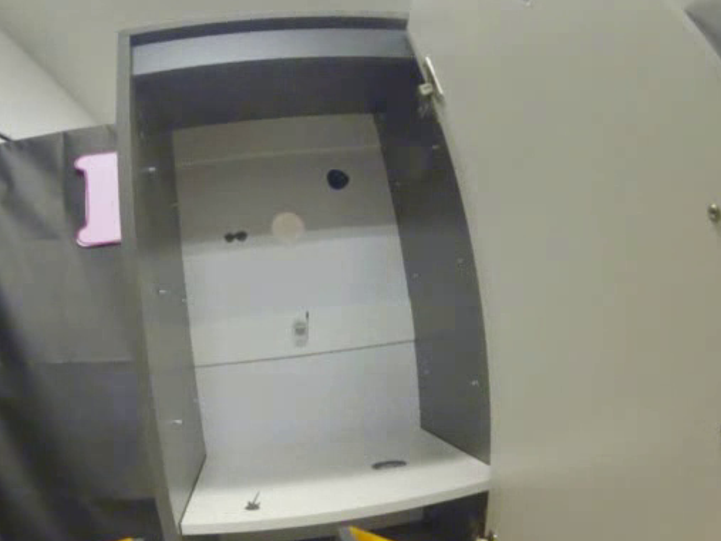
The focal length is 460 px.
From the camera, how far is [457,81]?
0.488 meters

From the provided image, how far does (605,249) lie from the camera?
12.62 inches

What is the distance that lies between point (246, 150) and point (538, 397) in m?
0.617

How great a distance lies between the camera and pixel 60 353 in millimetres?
871

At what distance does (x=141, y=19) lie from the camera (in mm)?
2093

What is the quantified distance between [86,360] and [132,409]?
173 mm

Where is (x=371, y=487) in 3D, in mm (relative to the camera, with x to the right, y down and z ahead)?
(28, 278, 472)

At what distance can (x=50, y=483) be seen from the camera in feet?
2.576

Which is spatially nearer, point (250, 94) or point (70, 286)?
point (250, 94)

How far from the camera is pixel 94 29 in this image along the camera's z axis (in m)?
2.016

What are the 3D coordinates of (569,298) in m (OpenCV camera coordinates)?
(0.182, 0.022, 0.362)

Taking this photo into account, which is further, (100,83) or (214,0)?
(100,83)

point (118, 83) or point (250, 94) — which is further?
point (250, 94)

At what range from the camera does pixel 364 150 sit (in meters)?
0.787

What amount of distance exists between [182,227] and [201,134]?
0.196 m

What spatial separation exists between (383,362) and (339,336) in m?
0.088

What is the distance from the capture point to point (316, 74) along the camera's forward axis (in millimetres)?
597

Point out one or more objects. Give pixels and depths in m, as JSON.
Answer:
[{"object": "cabinet", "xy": [299, 352], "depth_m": 0.696}]
